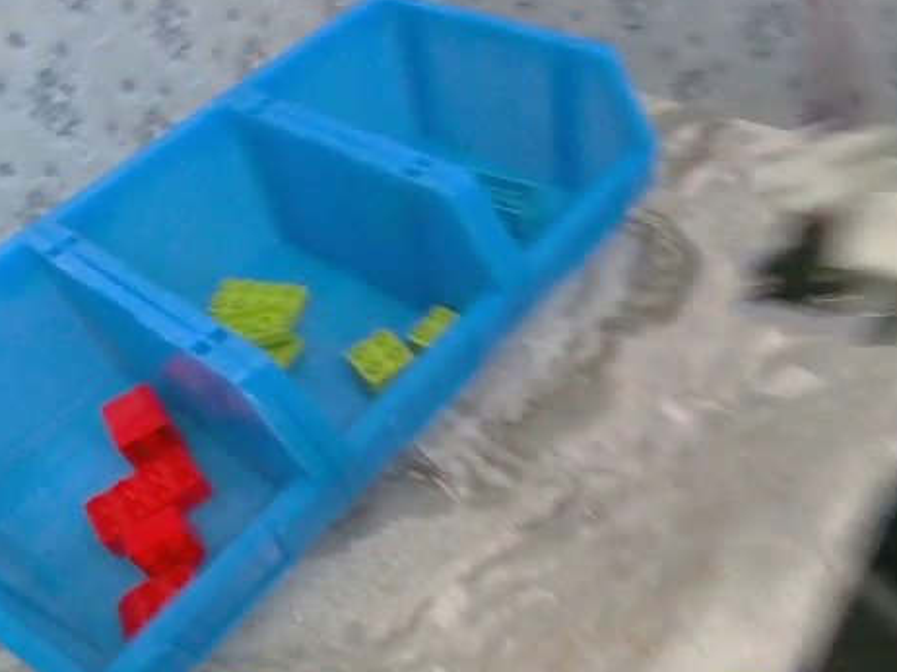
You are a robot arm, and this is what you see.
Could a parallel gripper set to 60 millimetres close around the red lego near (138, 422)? Yes.
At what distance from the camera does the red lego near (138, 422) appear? 442 millimetres.
